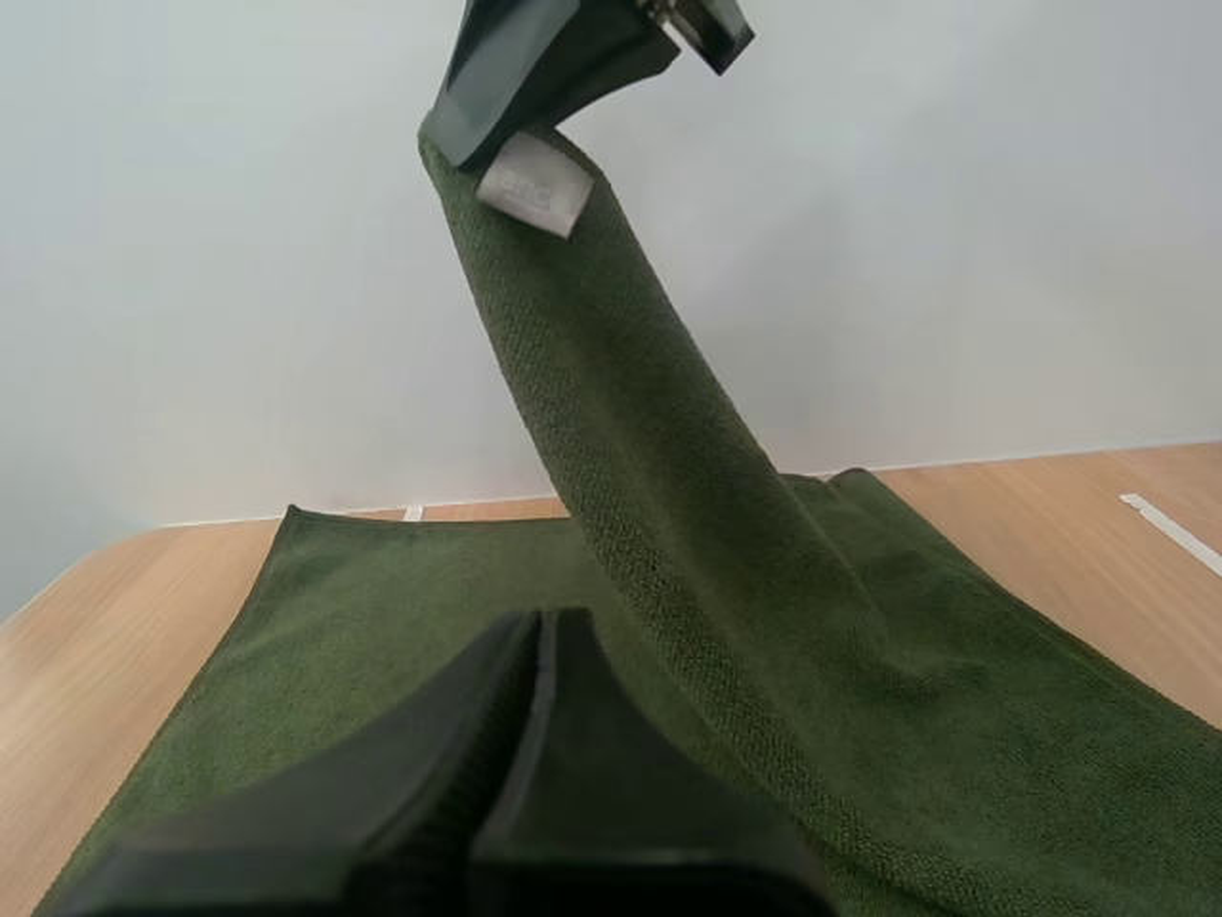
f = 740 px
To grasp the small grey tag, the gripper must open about 1.2 inches.
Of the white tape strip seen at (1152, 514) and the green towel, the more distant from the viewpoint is the white tape strip.
